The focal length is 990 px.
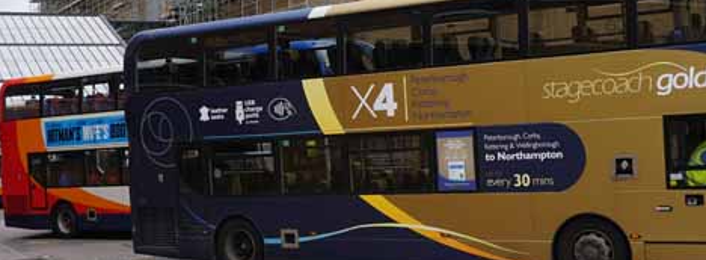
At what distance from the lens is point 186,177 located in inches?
606

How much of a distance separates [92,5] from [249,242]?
2569 inches

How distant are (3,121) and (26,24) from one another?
33.9m

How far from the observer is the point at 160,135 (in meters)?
15.6

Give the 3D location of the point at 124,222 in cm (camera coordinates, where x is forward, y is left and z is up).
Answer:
(2227, 514, -208)

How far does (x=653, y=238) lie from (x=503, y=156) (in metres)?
2.08

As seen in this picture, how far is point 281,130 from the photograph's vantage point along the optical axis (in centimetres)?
1412

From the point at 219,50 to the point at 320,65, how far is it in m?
1.87

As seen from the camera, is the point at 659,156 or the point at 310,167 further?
the point at 310,167

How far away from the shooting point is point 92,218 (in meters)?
22.8

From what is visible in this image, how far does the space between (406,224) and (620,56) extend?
3.64 m

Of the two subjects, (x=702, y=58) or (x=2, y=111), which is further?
(x=2, y=111)

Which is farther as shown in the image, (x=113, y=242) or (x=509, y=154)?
(x=113, y=242)

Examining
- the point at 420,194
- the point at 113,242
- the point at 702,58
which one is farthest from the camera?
the point at 113,242

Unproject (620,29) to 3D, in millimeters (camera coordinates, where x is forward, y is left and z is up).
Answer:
(11383, -3110, 1165)

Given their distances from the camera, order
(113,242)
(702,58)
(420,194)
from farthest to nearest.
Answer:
(113,242)
(420,194)
(702,58)

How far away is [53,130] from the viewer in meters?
23.1

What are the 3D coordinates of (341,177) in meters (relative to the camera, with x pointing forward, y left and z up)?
(13.64, 0.16, -0.66)

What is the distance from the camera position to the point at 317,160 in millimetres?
13883

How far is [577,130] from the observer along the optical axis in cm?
1176

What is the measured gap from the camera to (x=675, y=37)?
11.1 metres

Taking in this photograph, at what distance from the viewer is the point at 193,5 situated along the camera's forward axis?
183 feet

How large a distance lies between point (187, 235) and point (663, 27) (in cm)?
797
